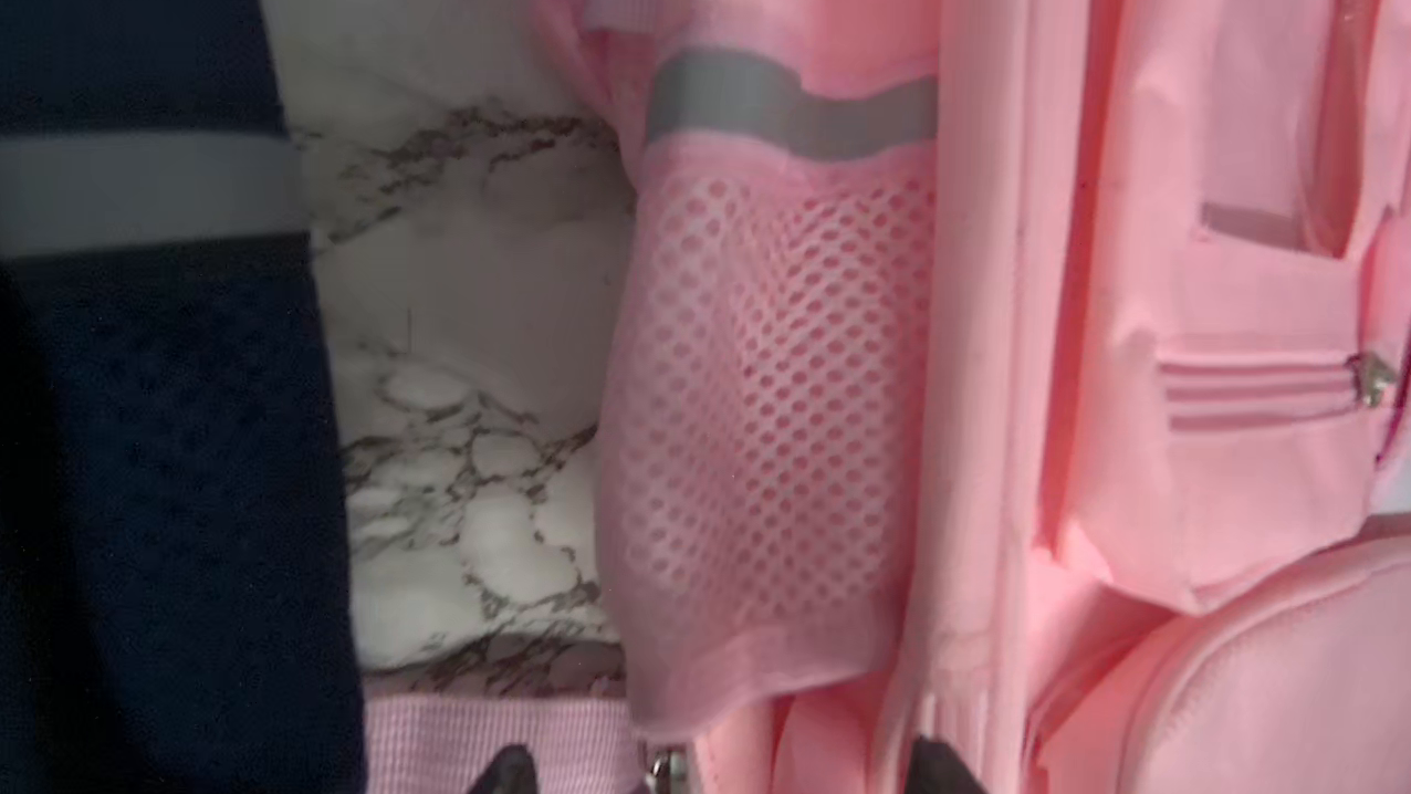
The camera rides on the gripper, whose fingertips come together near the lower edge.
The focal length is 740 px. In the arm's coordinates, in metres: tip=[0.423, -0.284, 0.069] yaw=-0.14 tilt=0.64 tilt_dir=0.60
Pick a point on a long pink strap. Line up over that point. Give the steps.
Long pink strap: at (436, 738)
Spot straight below the gripper: (564, 611)
Error right in the image ≈ -0.024 m
Error up in the image ≈ -0.017 m
Image right, in the arm's axes = (cos(yaw), sin(yaw)) = (cos(-0.14), sin(-0.14)) = (0.990, -0.140)
Image up, in the arm's axes = (-sin(yaw), cos(yaw)) = (0.140, 0.990)
Move = error right · image right + error up · image up = -0.024 · (0.990, -0.140) + (-0.017) · (0.140, 0.990) = (-0.026, -0.013) m
Goal = tip + move = (0.423, -0.284) + (-0.026, -0.013) = (0.397, -0.297) m
Length of the move = √((-0.026)² + (-0.013)²) = 0.029 m
Lined up already (within 0.02 m)? 0.029 ≥ 0.02, so no
